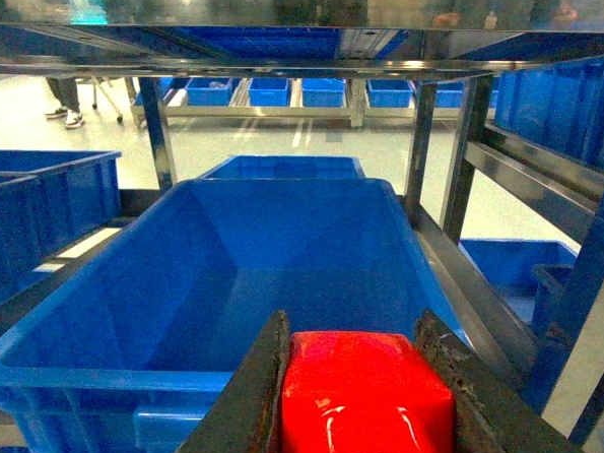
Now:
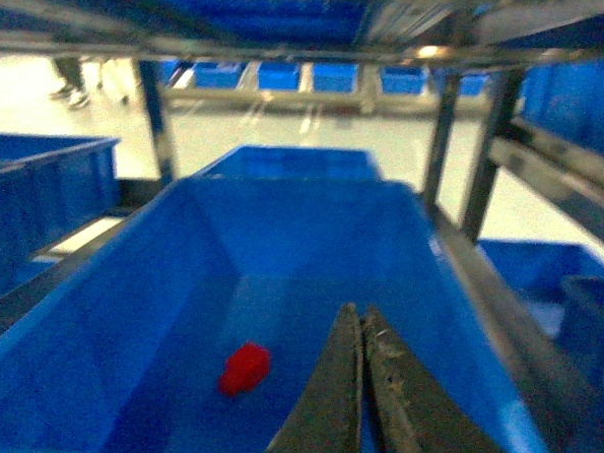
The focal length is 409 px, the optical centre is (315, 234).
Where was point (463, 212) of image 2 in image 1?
[444, 213]
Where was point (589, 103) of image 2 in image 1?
[549, 107]
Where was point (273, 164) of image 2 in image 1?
[266, 172]
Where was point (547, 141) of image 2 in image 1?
[516, 145]
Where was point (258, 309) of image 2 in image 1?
[255, 296]
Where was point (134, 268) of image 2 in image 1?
[146, 255]
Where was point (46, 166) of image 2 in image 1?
[56, 176]
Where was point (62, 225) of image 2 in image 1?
[68, 233]
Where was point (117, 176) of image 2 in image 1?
[118, 187]
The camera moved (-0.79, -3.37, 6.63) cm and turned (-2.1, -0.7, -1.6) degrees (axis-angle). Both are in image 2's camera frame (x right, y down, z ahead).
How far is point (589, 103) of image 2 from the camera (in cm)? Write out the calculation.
Same point in image 1: (549, 107)
Lens distortion: small
Without the rotation = (549, 107) rotated by (2.1, 0.7, 1.6) degrees = (562, 96)
Disparity in x = 562 − 589 = -27 px
Pixels from centre = 562 − 315 = 247 px
Depth = (focal length × move right − pixels from centre × move ahead) ÷ disparity = (409 × (-0.79) − 247 × 6.63) ÷ (-27) = (-323.11 − 1637.61) ÷ (-27) = -1960.72 ÷ (-27) = 72.6 cm
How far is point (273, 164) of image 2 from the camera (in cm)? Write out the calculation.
Same point in image 1: (266, 172)
Lens distortion: small
Without the rotation = (266, 172) rotated by (2.1, 0.7, 1.6) degrees = (273, 155)
Disparity in y = 155 − 164 = -9 px, too small to triangulate
Depth ≈ 100.9 cm
